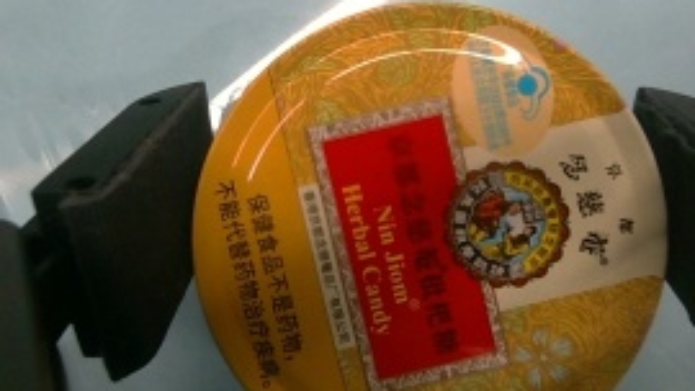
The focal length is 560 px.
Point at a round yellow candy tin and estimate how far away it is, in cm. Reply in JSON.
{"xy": [428, 232], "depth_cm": 7.7}
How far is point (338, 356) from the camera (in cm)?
7.8
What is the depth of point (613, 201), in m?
0.077
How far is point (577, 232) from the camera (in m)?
0.077
